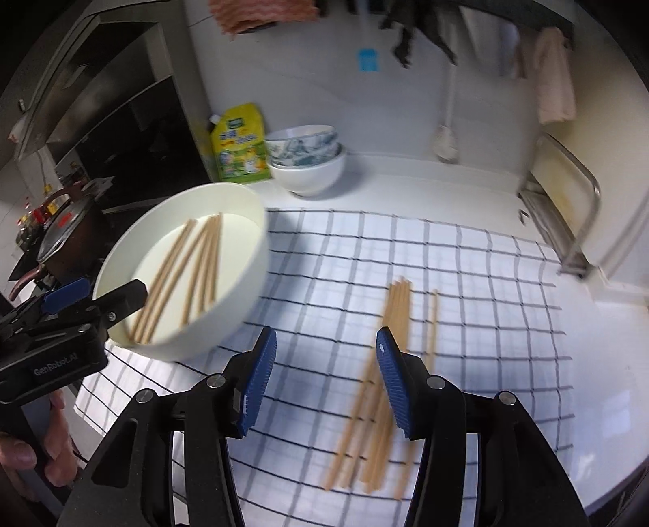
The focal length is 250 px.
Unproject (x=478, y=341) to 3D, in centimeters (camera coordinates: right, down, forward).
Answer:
(17.2, 7.3, 23.6)

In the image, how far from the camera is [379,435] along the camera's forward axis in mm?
194

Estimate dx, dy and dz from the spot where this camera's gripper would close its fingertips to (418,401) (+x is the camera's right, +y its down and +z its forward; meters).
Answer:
(0.028, 0.003, -0.061)

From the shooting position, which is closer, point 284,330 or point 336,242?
point 284,330

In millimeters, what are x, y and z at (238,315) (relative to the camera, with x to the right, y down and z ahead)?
(-94, 41, 255)

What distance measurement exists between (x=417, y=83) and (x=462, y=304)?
36.5 centimetres

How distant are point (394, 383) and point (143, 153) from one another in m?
0.663

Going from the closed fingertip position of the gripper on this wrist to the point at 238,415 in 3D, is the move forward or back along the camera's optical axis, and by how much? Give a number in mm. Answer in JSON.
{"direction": "back", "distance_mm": 64}

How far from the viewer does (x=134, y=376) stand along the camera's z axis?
24.5cm

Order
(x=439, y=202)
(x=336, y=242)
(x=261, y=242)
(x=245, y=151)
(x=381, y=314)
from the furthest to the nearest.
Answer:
1. (x=245, y=151)
2. (x=439, y=202)
3. (x=336, y=242)
4. (x=381, y=314)
5. (x=261, y=242)

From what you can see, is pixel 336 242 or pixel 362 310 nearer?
pixel 362 310

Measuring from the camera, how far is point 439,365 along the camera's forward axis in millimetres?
230

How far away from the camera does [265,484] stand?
17.0 cm

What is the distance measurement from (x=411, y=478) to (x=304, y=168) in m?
0.417

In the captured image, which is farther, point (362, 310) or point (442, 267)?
point (442, 267)

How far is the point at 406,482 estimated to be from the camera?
0.161m

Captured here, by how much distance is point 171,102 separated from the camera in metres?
0.321

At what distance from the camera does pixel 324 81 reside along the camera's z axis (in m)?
0.345

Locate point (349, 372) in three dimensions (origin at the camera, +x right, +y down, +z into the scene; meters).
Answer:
(0.024, 0.097, 0.239)

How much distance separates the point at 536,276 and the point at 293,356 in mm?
349

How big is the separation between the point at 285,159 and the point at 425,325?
1.010 feet

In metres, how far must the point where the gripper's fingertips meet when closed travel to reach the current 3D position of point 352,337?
0.140

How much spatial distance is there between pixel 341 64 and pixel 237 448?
1.842 ft

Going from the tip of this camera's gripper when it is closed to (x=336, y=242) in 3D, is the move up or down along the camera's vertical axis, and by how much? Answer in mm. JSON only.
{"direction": "up", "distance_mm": 85}

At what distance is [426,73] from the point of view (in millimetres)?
290

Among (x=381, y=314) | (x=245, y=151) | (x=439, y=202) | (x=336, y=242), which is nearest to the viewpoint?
(x=381, y=314)

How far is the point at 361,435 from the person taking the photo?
0.197 m
